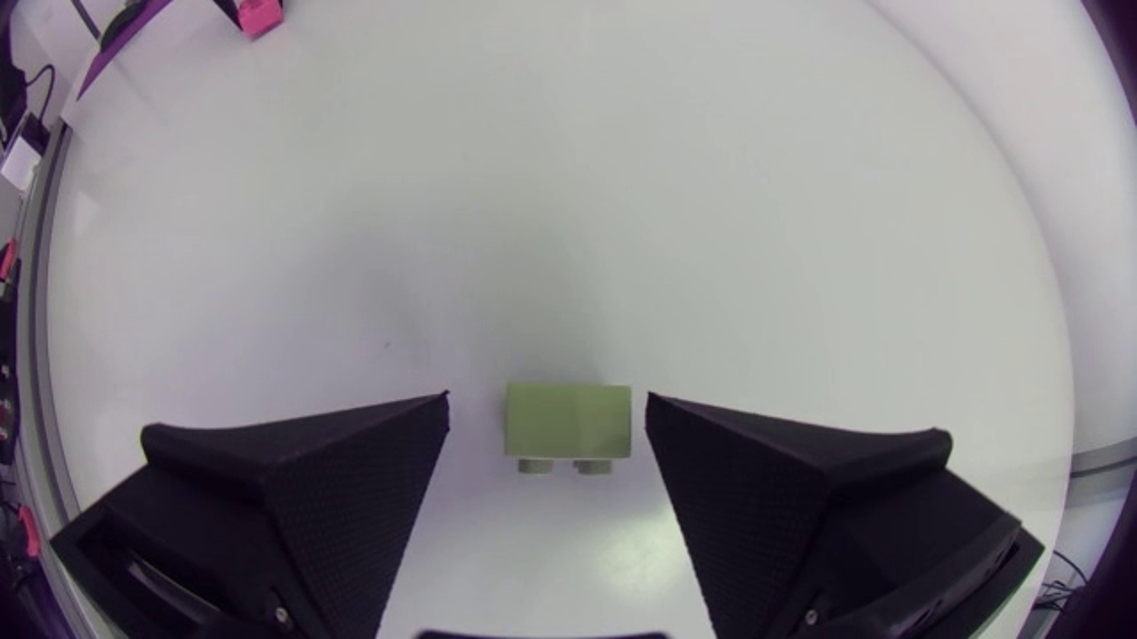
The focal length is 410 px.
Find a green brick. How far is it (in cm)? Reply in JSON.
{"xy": [569, 421], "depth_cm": 9.7}
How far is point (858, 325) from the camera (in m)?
0.14
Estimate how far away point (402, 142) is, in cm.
15.9
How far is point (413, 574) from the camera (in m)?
0.11
